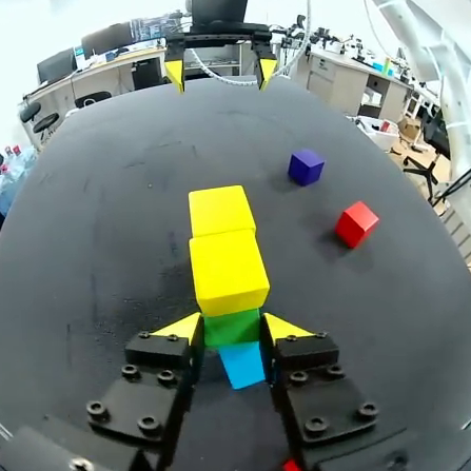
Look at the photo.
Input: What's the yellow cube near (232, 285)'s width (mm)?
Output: About 29 millimetres
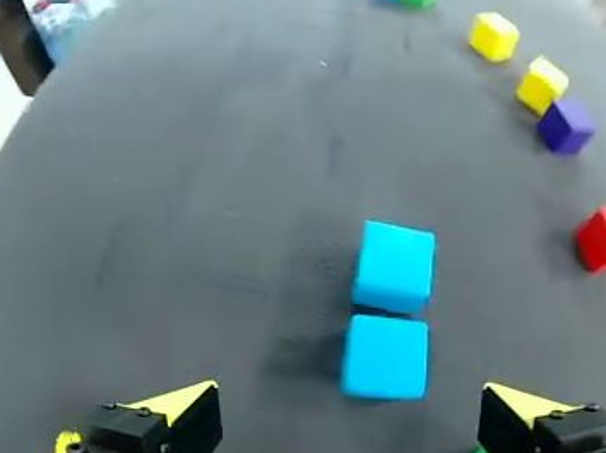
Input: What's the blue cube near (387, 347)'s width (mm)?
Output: About 31 millimetres
